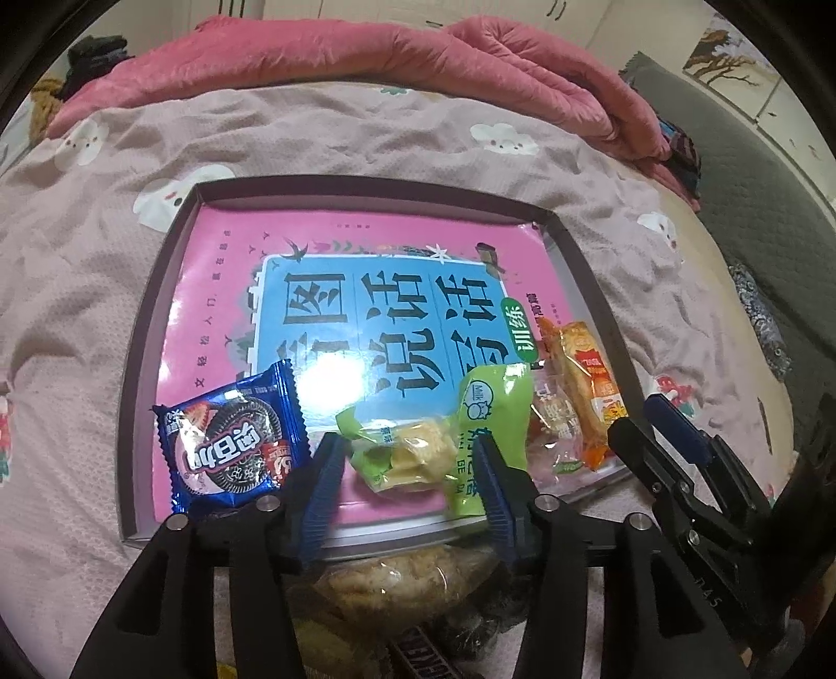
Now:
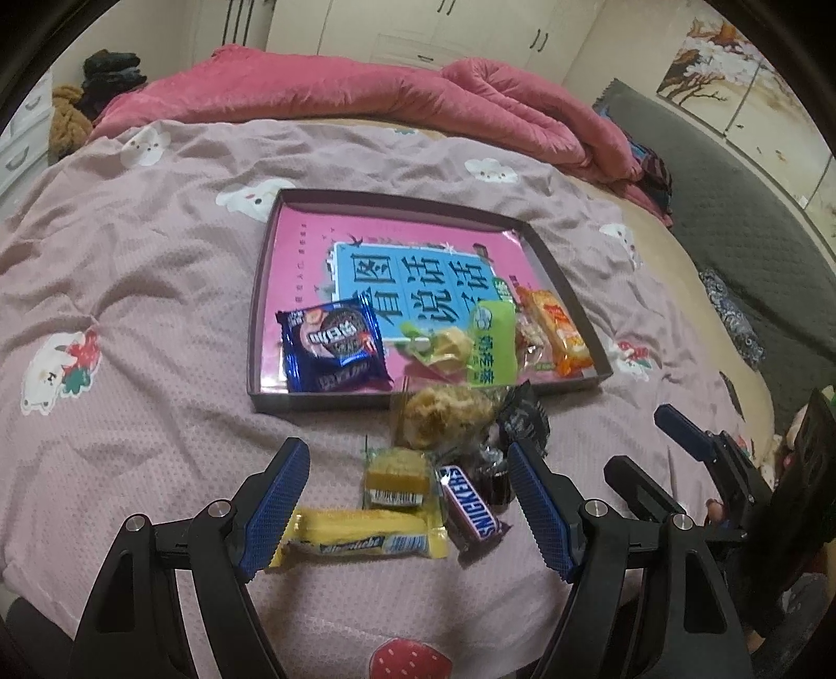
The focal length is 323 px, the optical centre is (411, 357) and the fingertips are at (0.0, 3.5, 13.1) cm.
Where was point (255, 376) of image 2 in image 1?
[127, 517]
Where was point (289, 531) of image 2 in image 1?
out of view
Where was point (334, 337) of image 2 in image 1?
[225, 454]
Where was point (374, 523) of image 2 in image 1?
out of view
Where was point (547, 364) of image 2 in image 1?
[573, 463]
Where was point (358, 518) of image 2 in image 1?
out of view
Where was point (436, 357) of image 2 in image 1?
[391, 480]
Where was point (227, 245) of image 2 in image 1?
[125, 278]
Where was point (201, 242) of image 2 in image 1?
[98, 277]
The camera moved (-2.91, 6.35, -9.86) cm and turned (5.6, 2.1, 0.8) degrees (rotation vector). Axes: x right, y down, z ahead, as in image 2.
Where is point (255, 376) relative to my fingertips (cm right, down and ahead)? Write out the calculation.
In image 1: (127, 517)
Lens distortion: too large to triangulate
Depth ≈ 18.1 cm
Right of the camera ≈ -9.5 cm
Down from the camera ≈ 1.1 cm
Offset = (right, down, depth) - fingertips = (-9.5, 1.1, 18.1) - (0.0, 3.5, 13.1) = (-9.5, -2.4, 5.0) cm
Between the fingers? no
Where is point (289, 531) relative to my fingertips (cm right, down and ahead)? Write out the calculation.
In image 1: out of view, so can't triangulate
Depth ≈ 13.3 cm
Right of the camera ≈ -6.0 cm
Down from the camera ≈ 8.5 cm
Offset = (right, down, depth) - fingertips = (-6.0, 8.5, 13.3) - (0.0, 3.5, 13.1) = (-6.0, 5.0, 0.2) cm
Between the fingers? no
